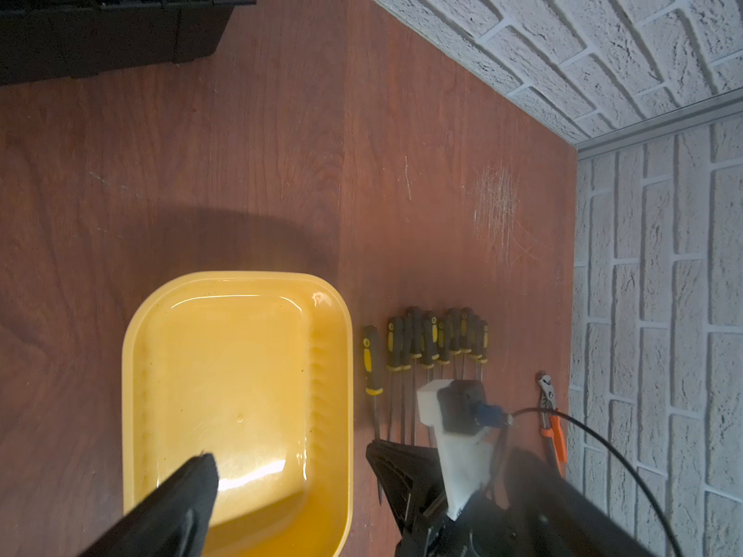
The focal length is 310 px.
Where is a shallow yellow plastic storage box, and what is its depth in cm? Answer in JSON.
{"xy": [238, 343], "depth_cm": 28.5}
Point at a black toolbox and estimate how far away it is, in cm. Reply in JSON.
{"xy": [53, 41], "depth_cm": 17.7}
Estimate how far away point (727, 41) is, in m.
0.45
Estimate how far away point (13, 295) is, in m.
0.21
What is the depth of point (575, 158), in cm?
68.6
